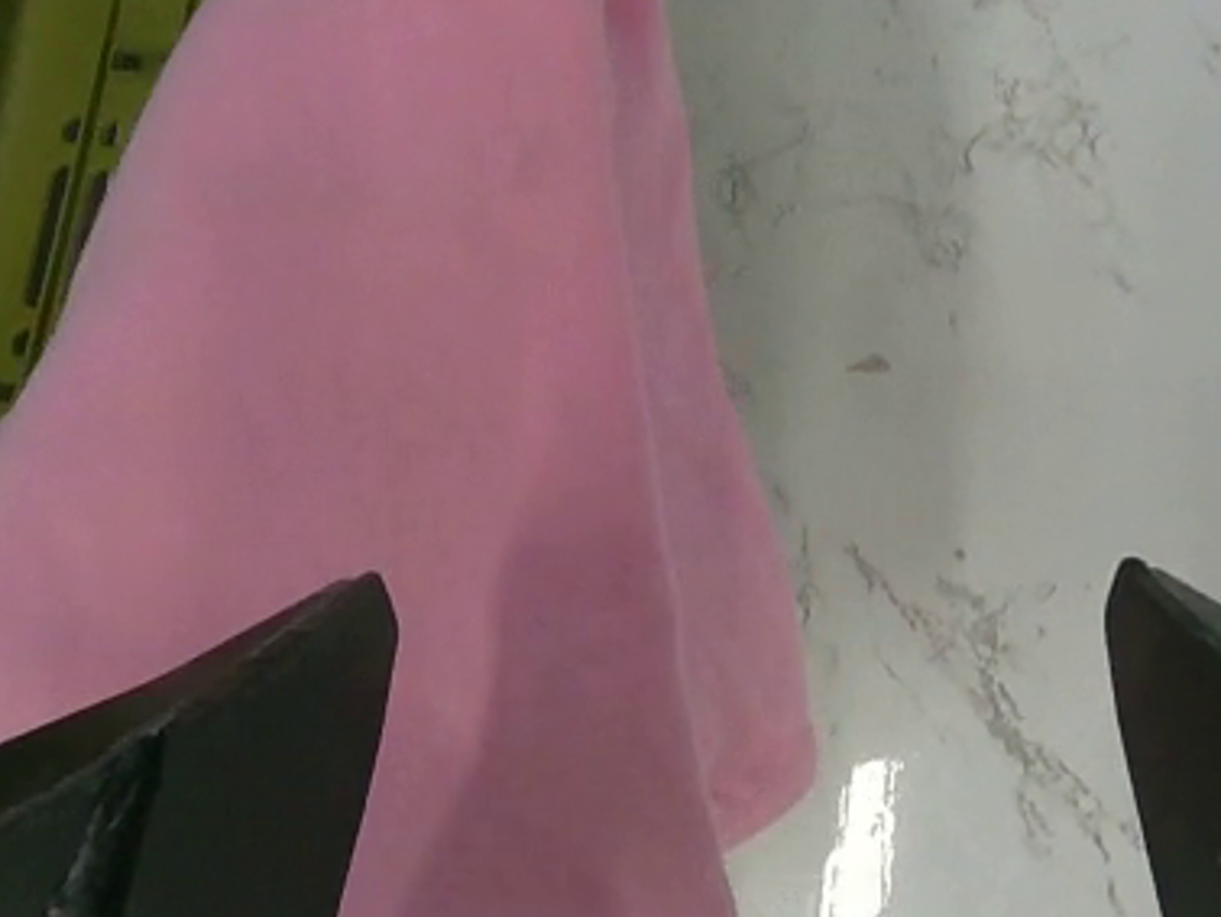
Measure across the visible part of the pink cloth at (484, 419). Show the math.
Real size ~ 13.6 cm
Edges: (94, 232), (783, 563)
Size in pixels = sqrt((783 - 94)**2 + (563 - 232)**2) = 764 px
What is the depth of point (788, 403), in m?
0.38
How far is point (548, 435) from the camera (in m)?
0.18
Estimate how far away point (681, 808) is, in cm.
16.5
